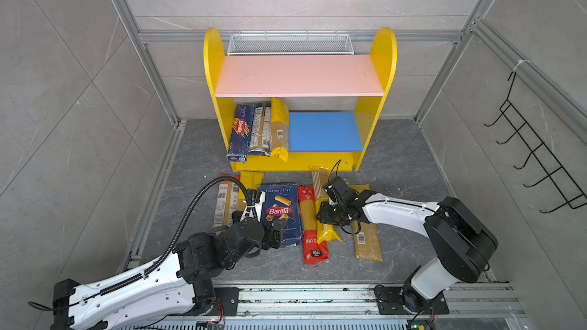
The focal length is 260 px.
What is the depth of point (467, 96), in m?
0.962
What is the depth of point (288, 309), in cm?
74.4
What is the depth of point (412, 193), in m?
0.983
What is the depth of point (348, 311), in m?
0.742
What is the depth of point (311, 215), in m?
0.889
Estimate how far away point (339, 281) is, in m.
0.799
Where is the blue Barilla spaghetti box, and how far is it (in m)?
(239, 141), 0.914 m
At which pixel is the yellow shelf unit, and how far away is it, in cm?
(345, 95), 73.8 cm
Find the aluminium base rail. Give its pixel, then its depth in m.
(308, 310), 0.741 m
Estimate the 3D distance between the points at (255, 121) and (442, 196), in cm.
77.2
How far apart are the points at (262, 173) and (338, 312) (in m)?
0.524
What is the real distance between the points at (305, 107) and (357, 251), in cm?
66.6
